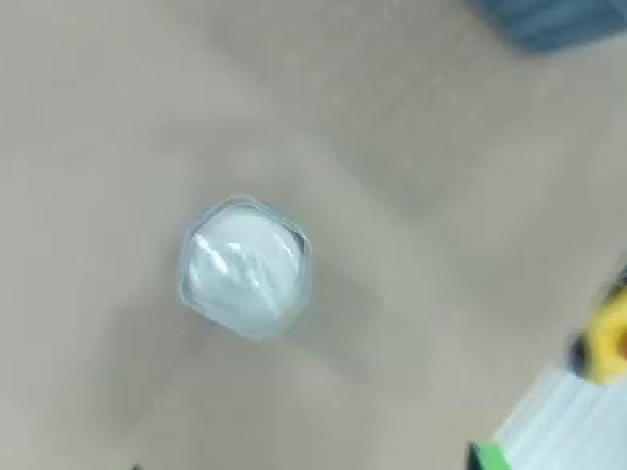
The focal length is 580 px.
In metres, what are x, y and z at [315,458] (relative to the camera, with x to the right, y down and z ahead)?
(0.002, 0.147, 0.363)

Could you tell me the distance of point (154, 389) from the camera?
1.121 ft

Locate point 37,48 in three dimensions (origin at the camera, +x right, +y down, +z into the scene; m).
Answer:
(-0.169, -0.121, 0.322)

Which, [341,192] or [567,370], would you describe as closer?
[341,192]

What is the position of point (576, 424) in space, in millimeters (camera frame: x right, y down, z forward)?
(288, 197, 559)

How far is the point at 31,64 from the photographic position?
32.1cm

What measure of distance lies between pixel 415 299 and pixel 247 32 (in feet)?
0.661

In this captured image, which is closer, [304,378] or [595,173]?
[304,378]

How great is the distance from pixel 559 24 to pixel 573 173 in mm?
122

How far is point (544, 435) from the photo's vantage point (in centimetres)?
55.2

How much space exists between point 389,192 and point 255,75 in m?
0.111

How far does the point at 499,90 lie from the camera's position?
0.380 metres

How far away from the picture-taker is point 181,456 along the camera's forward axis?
0.346 m

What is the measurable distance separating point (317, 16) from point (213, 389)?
24.5cm

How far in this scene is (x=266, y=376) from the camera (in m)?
0.355

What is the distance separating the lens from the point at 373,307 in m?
0.367

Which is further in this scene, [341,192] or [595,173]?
[595,173]

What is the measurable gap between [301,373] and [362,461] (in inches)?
3.04

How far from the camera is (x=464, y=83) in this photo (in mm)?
374

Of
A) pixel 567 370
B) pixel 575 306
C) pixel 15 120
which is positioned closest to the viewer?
pixel 15 120

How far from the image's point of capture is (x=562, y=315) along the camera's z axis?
0.396 metres

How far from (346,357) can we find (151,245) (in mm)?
142

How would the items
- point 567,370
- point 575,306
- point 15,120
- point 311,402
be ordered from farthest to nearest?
point 567,370, point 575,306, point 311,402, point 15,120
